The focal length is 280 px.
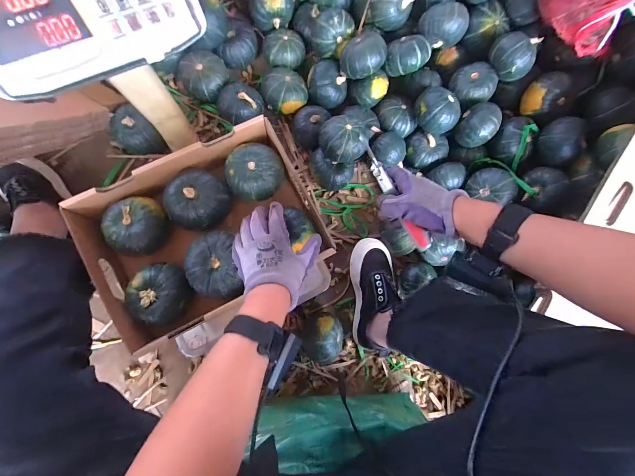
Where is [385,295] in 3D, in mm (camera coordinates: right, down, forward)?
(129, 111, 537)

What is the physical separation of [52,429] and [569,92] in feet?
2.984

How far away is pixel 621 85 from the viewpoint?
1.660 ft

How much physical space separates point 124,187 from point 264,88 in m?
0.337

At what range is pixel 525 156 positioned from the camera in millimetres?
562

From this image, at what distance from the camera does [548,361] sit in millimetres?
292

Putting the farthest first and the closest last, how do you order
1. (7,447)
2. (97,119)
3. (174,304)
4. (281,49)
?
(281,49) > (97,119) > (174,304) > (7,447)

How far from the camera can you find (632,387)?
22.8 cm

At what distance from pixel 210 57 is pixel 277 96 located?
0.506ft

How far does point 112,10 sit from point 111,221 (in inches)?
10.88

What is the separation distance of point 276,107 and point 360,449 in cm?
63.2

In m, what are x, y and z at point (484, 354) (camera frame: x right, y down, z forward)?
(0.201, 0.140, 0.338)

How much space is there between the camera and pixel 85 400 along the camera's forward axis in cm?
29.7

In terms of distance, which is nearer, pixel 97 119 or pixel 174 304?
pixel 174 304

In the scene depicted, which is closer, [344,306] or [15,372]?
[15,372]

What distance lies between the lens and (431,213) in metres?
0.349

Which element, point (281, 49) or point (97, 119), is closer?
point (97, 119)

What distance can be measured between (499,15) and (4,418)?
0.936 meters

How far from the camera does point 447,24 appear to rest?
1.783 feet

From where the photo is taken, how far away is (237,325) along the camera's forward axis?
307mm

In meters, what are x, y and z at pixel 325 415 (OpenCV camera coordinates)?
(0.014, 0.302, 0.478)

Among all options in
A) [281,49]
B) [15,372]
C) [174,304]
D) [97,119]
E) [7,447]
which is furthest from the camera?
[281,49]

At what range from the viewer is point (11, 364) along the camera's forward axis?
28.8cm
